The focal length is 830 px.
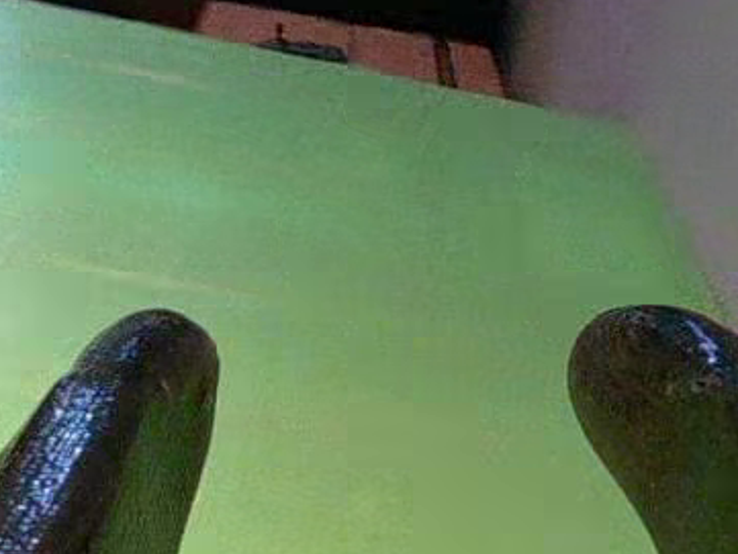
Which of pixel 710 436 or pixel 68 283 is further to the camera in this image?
pixel 68 283

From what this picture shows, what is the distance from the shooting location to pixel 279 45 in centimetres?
74.5

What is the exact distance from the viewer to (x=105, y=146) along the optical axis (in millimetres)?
404

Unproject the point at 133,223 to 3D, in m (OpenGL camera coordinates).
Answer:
(-0.104, 0.023, -0.362)

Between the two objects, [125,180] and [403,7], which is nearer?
[125,180]

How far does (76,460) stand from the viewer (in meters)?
0.066

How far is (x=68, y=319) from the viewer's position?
30.8 centimetres

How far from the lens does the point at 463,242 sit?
0.402 m

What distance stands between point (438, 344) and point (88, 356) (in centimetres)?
26.4

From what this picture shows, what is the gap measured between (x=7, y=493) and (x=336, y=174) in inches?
14.58

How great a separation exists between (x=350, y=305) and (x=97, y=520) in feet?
0.941

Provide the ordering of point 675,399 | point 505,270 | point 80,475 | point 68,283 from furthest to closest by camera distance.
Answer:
point 505,270, point 68,283, point 675,399, point 80,475

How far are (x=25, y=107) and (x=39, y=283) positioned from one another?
0.457 feet

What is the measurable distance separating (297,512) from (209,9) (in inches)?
25.97

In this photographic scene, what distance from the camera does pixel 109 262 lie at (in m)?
0.338

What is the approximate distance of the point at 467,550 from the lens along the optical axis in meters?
0.264

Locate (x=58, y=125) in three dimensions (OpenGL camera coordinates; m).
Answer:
(-0.156, 0.075, -0.410)

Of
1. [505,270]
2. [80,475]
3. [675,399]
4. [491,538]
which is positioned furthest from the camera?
[505,270]

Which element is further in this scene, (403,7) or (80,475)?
(403,7)

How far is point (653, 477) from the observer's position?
9.1cm

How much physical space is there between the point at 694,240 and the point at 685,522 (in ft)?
1.303

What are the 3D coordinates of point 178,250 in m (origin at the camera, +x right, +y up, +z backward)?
(-0.082, 0.011, -0.353)

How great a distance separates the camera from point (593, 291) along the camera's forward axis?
393 mm
